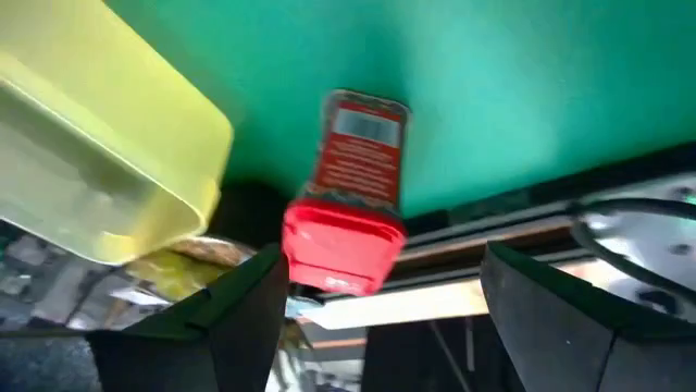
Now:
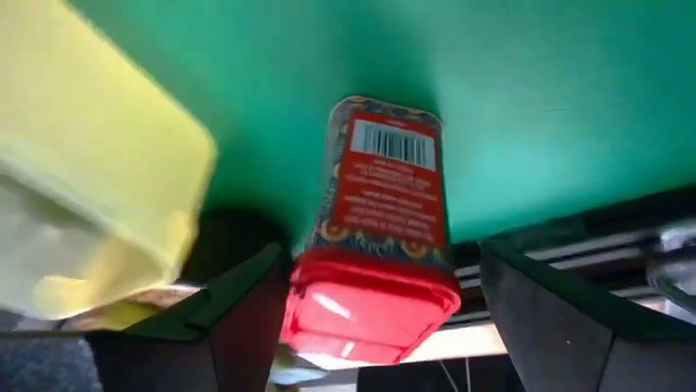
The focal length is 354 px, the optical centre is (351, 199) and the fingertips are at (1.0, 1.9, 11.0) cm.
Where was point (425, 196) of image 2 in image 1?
[387, 166]
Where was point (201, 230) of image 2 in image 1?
[221, 197]
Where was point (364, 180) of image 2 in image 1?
[342, 153]
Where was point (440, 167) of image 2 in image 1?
[402, 145]
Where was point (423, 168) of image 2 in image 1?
[388, 145]
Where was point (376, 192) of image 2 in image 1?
[350, 162]
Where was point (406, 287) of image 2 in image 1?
[363, 226]
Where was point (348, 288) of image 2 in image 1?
[324, 226]
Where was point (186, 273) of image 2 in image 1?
[211, 229]
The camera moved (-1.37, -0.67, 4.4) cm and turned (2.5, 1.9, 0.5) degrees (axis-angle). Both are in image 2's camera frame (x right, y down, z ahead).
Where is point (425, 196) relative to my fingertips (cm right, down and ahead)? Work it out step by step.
Match in image 1: (387, 166)
Lens distortion: small
Without the rotation = (387, 166) rotated by (-2.5, -1.9, -0.5) degrees = (375, 181)
Disparity in x = 375 − 425 = -50 px
Pixels from centre = 375 − 351 = 24 px
Depth = (focal length × move right − pixels from centre × move ahead) ÷ disparity = (354 × (-1.37) − 24 × 4.4) ÷ (-50) = (-484.98 − 105.6) ÷ (-50) = -590.58 ÷ (-50) = 11.8 cm
Right of the camera = (x − centre x) × depth ÷ focal length = (425 − 351) × 11.8 ÷ 354 = 2.5 cm
Down from the camera = (y − centre y) × depth ÷ focal length = (196 − 199) × 11.8 ÷ 354 = -0.1 cm
From the fingertips = (right, down, depth) − fingertips = (2.5, -0.1, 11.8) − (1.0, 1.9, 11.0) = (1.5, -2.0, 0.8) cm
Is that point where the fingertips would close? maybe
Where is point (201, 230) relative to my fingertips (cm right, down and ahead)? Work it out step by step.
Match in image 1: (221, 197)
Lens distortion: small
Without the rotation = (221, 197) rotated by (-2.5, -1.9, -0.5) degrees = (207, 214)
Disparity in y = 214 − 230 = -16 px
Pixels from centre = 214 − 199 = 15 px
Depth = (focal length × move down − pixels from centre × move ahead) ÷ disparity = (354 × (-0.67) − 15 × 4.4) ÷ (-16) = (-237.18 − 66) ÷ (-16) = -303.18 ÷ (-16) = 18.9 cm
Right of the camera = (x − centre x) × depth ÷ focal length = (201 − 351) × 18.9 ÷ 354 = -8.0 cm
Down from the camera = (y − centre y) × depth ÷ focal length = (230 − 199) × 18.9 ÷ 354 = 1.7 cm
From the fingertips = (right, down, depth) − fingertips = (-8.0, 1.7, 18.9) − (1.0, 1.9, 11.0) = (-9.0, -0.2, 7.9) cm
Is that point where the fingertips would close? no
